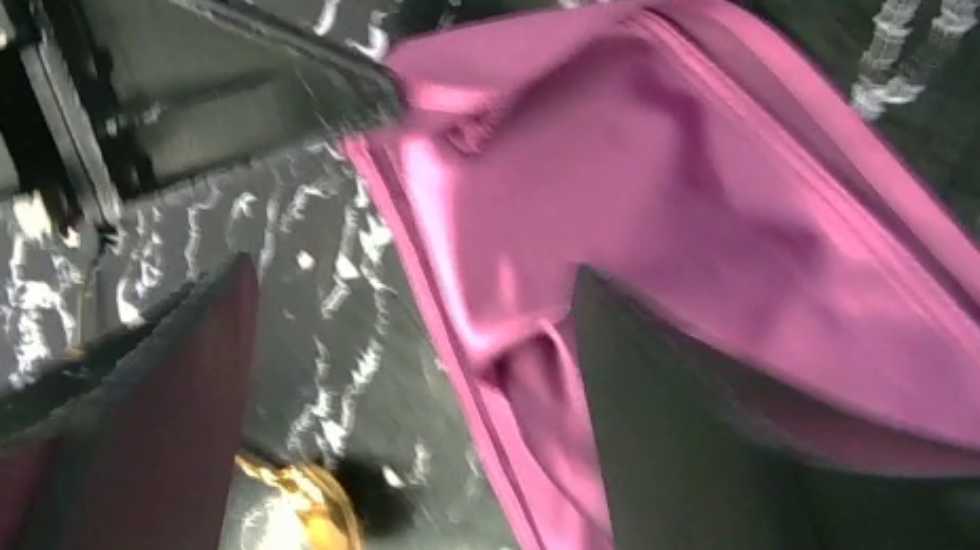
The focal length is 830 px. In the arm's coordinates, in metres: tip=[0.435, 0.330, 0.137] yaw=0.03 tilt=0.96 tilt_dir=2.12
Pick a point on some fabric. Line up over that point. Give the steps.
Fabric: at (652, 142)
Going straight down, the gripper lands at: (627, 216)
Gap right in the image ~ 0.007 m
Gap up in the image ~ 0.021 m
Image right, in the arm's axes = (cos(yaw), sin(yaw)) = (cos(0.03), sin(0.03)) = (1.000, 0.030)
Image up, in the arm's axes = (-sin(yaw), cos(yaw)) = (-0.030, 1.000)
Move = gap right * image right + gap up * image up = 0.007 * (1.000, 0.030) + 0.021 * (-0.030, 1.000) = (0.006, 0.021) m
Goal = tip + move = (0.435, 0.330) + (0.006, 0.021) = (0.441, 0.351) m
Length of the move = sqrt(0.006**2 + 0.021**2) = 0.022 m
Lined up to begin with (within 0.02 m)? 0.022 >= 0.02, so no
